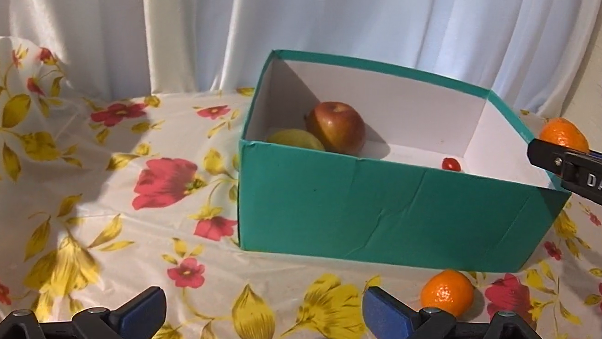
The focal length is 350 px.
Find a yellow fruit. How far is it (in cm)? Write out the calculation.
Position in the image: (303, 137)
Edge pixels: (273, 134), (320, 141)
Size in pixels = √((320 - 273)² + (141 - 134)²) = 48 px
Physical size ≈ 4.7 cm
Depth = focal length · physical size / size in pixels = 350 · 4.7 / 48 = 34.3 cm
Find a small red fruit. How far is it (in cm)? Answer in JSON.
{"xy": [449, 161], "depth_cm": 38.1}
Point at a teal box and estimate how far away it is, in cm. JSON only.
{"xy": [388, 203], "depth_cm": 23.6}
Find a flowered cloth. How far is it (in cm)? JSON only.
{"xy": [55, 201], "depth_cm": 31.4}
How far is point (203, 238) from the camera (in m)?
0.301
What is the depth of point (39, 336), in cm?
7.3
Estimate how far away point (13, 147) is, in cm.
31.5
